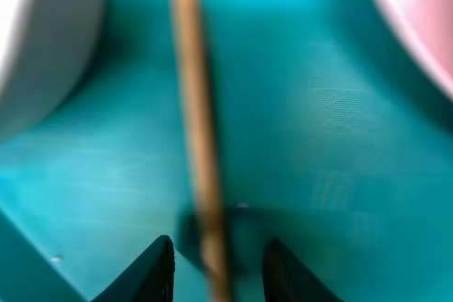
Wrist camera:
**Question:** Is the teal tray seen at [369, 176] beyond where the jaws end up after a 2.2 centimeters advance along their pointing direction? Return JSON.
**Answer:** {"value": false}

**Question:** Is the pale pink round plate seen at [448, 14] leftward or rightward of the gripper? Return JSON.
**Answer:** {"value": "right"}

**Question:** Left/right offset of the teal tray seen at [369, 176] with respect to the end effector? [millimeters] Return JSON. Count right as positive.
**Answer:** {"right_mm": 48}

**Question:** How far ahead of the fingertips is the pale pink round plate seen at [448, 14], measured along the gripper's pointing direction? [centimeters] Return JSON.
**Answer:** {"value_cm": 1.0}

